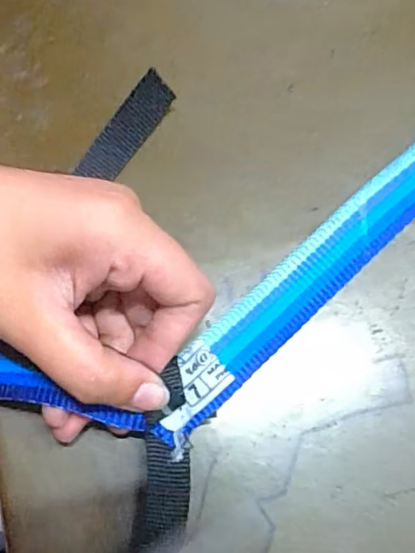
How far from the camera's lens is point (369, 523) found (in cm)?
19.3

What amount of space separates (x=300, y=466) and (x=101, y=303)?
10.0cm

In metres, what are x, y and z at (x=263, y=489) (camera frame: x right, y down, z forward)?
(0.022, 0.083, 0.193)

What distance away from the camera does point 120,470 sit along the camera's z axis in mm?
195

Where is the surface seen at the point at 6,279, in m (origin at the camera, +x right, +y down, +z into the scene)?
(-0.062, 0.001, 0.157)

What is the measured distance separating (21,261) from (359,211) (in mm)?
143

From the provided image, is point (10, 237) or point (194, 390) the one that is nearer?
point (10, 237)

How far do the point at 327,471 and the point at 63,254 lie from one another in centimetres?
13.0

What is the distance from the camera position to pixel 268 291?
21.8 centimetres

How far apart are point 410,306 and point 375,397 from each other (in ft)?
0.137

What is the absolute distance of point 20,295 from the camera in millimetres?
158

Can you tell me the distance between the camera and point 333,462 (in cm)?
20.0

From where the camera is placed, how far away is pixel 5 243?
159 millimetres

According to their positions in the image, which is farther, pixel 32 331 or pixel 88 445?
pixel 88 445

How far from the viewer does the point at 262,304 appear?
215mm

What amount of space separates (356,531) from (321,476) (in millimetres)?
24

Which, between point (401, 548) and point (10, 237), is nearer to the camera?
point (10, 237)

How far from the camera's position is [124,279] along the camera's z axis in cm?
16.8

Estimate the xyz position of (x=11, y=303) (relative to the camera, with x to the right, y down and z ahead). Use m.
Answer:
(-0.060, 0.009, 0.157)

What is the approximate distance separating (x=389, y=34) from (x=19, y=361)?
0.229m

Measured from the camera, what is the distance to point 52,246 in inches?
6.29
